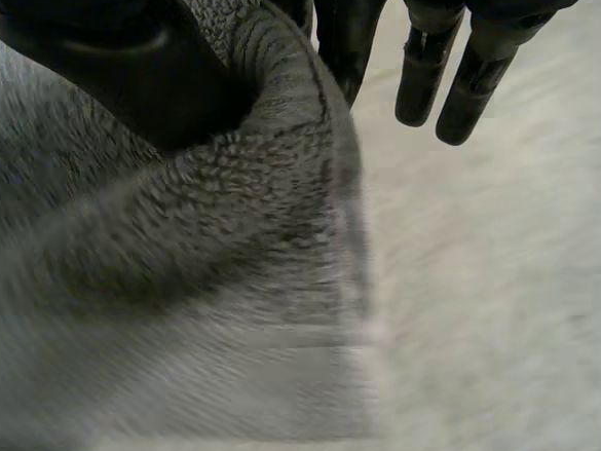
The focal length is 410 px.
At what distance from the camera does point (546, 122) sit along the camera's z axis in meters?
0.649

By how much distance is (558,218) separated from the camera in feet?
1.956

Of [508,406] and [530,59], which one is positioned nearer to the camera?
[508,406]

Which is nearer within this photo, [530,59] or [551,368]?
[551,368]

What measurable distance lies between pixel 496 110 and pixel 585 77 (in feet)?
0.527

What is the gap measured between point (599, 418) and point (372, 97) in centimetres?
54.7

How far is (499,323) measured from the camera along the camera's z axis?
55.0 centimetres

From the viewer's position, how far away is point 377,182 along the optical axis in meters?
0.626

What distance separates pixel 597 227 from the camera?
58.7cm

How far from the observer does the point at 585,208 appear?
599mm

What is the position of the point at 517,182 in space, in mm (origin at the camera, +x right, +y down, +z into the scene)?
(329, -66, 618)

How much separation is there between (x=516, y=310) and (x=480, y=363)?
90 millimetres

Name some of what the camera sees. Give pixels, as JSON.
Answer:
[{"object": "towel", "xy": [152, 295]}]

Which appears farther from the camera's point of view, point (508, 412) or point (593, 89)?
point (593, 89)

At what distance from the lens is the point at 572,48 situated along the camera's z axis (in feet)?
2.265

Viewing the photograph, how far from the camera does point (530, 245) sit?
1.921ft

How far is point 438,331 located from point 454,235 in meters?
0.141

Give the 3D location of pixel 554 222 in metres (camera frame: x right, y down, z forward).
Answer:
(0.371, -0.005, 0.595)
